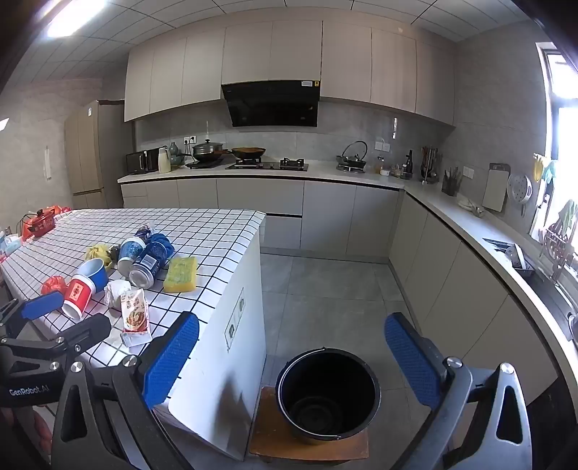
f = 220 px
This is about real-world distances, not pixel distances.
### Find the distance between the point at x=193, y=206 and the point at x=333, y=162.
approximately 147 centimetres

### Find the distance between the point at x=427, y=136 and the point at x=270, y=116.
approximately 167 centimetres

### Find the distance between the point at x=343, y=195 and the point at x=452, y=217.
approximately 94 centimetres

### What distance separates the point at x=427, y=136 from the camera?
approximately 182 centimetres

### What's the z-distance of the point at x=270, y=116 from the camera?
approximately 190 centimetres

